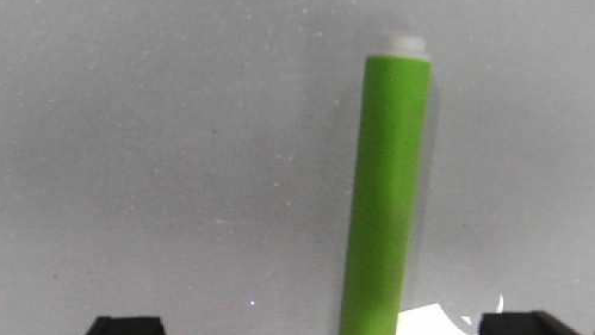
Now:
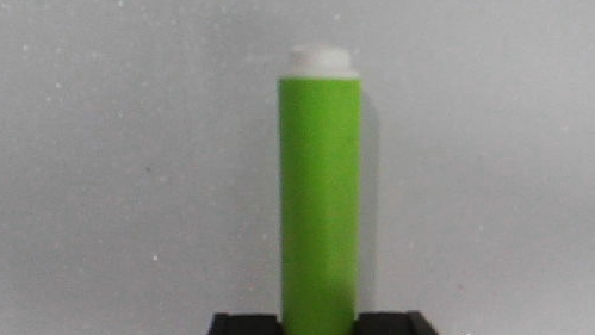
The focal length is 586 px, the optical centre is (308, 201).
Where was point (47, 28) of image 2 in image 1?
[136, 18]
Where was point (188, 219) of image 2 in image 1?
[245, 172]
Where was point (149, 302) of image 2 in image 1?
[213, 239]
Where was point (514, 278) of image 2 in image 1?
[509, 218]
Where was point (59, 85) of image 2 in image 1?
[145, 64]
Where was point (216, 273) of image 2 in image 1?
[267, 215]
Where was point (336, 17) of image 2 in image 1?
[365, 8]
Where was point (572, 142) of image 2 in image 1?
[555, 106]
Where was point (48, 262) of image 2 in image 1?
[133, 207]
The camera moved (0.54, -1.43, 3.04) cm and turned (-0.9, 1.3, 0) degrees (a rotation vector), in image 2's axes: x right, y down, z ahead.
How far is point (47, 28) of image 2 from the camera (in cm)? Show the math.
Same point in image 1: (136, 18)
Lens distortion: small
With the camera's turn undone = (136, 18) rotated by (0.9, -1.3, 0) degrees = (121, 7)
Parallax in x = 121 - 47 = 74 px
Pixels from centre = 121 - 308 = -187 px
Depth = (focal length × move right - pixels from centre × move ahead) / parallax = (586 × 0.54 - (-187) × 3.04) / 74 = (316.44 - (-568.48)) / 74 = 884.92 / 74 = 12.0 cm
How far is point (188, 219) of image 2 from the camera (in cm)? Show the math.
Same point in image 1: (245, 172)
Lens distortion: small
With the camera's turn undone = (245, 172) rotated by (0.9, -1.3, 0) degrees = (231, 163)
Parallax in y = 163 - 219 = -56 px
Pixels from centre = 163 - 201 = -38 px
Depth = (focal length × move down - pixels from centre × move ahead) / parallax = (586 × (-1.43) - (-38) × 3.04) / (-56) = (-837.98 - (-115.52)) / (-56) = -722.46 / (-56) = 12.9 cm
